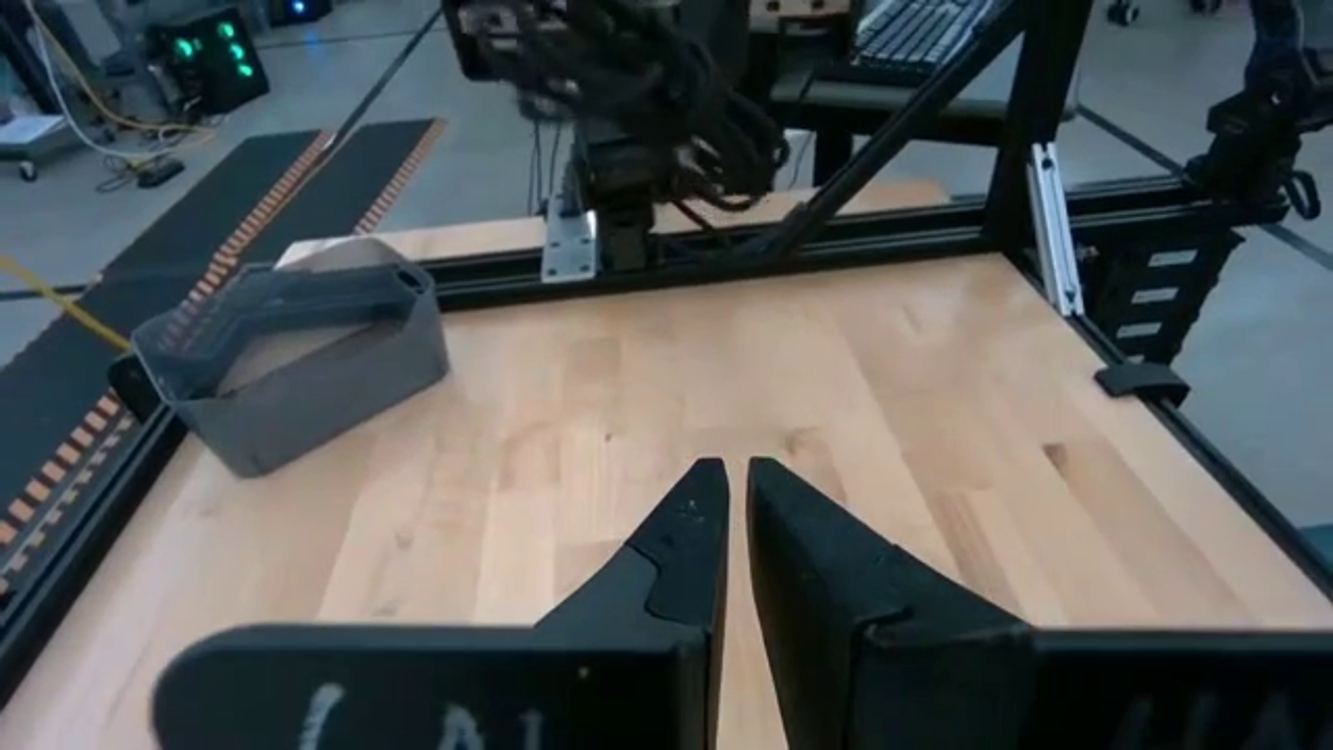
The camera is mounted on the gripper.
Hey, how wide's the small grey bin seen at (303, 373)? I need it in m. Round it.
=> About 0.19m.
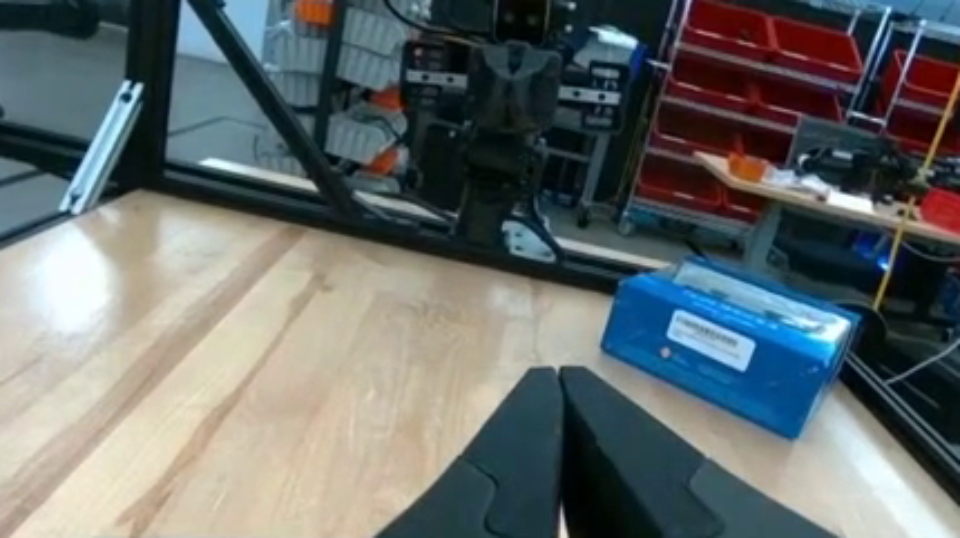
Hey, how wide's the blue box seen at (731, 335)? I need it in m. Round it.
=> About 0.17m.
